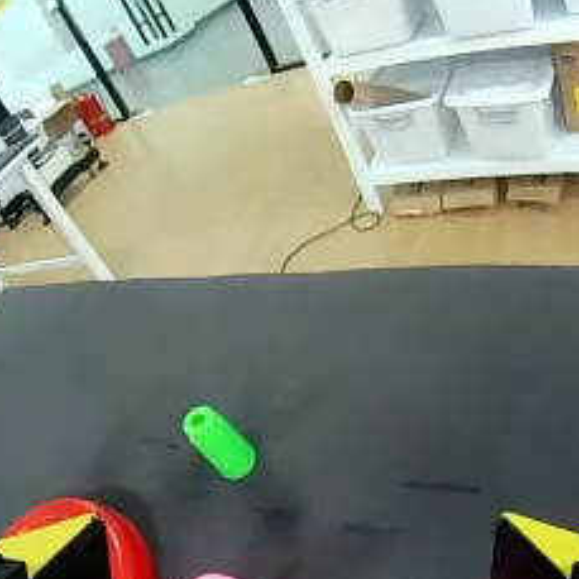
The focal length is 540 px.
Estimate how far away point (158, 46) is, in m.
3.400
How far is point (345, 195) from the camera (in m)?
1.906
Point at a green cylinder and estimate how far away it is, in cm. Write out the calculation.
Position in the image: (223, 443)
Edge pixels: (189, 412), (248, 471)
Size in the image = √((248 - 189)² + (471 - 412)²) = 83 px
Real size ≈ 5.5 cm
Distance = focal length · real size / size in the image = 540 · 5.5 / 83 = 35.8 cm
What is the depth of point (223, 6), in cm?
303.2
